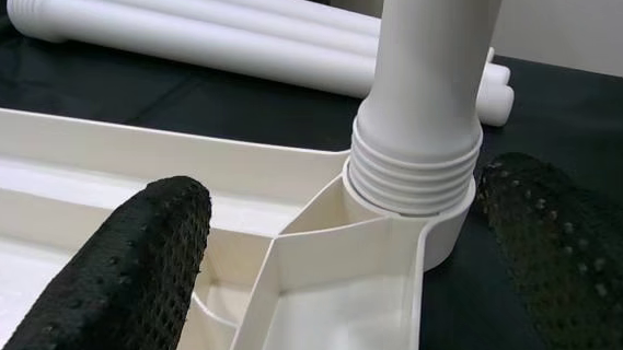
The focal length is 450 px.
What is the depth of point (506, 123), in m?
0.304
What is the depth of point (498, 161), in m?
0.096
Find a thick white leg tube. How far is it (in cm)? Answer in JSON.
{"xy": [416, 138], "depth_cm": 15.4}
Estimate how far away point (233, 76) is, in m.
0.328
